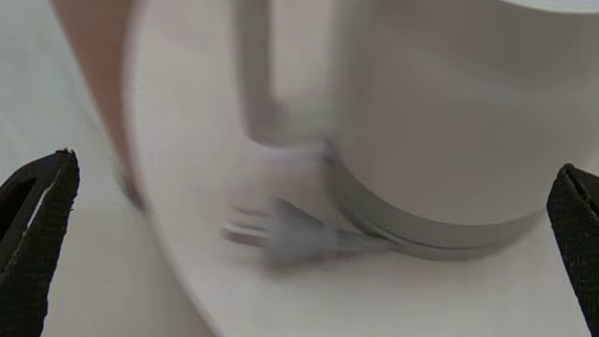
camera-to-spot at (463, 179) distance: 11.9 in
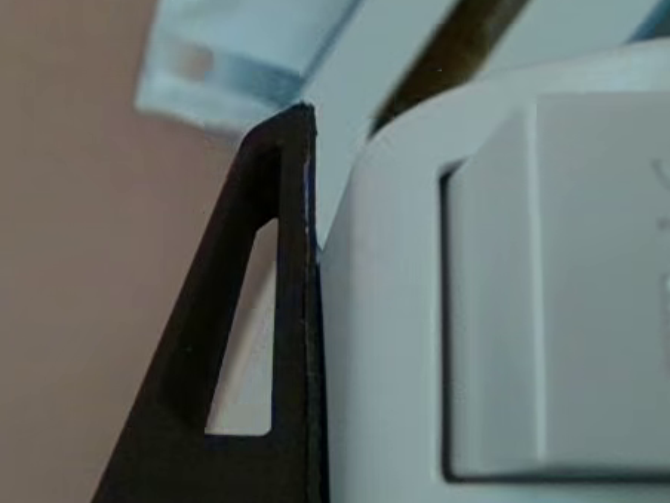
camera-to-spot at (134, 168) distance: 18.0 in
